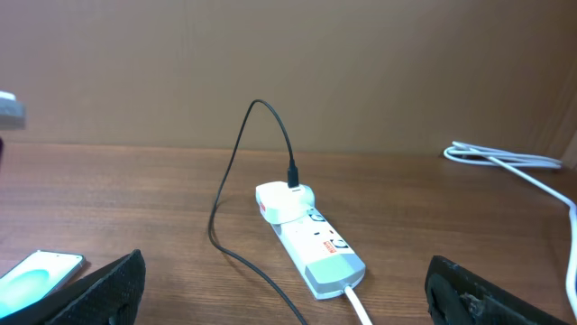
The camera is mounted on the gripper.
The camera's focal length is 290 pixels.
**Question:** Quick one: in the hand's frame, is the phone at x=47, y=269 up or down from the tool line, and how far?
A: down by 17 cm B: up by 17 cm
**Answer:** A: down by 17 cm

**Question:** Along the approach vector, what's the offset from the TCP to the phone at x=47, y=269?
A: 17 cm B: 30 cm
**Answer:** A: 17 cm

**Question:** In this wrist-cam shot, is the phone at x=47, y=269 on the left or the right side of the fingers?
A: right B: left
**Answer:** B: left

